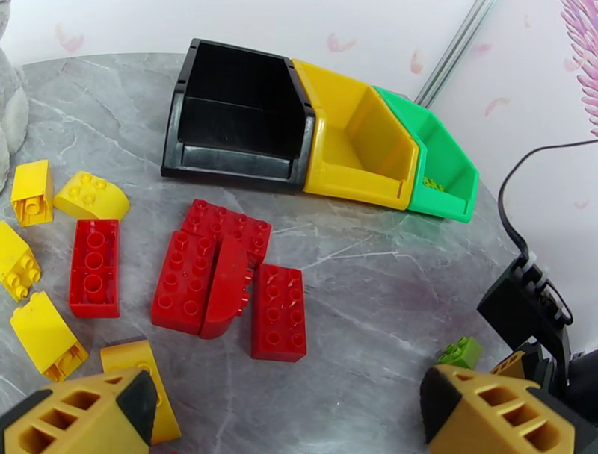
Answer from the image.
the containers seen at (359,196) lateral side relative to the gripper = right
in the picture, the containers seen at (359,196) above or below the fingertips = above
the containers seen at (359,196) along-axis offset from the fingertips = 0.215 meters
